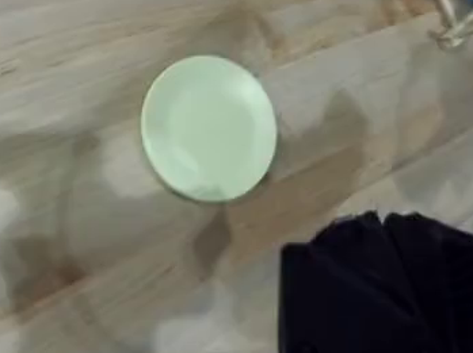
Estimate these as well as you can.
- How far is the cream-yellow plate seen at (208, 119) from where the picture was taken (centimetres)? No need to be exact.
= 39
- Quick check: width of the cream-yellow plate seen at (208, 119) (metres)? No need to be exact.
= 0.11
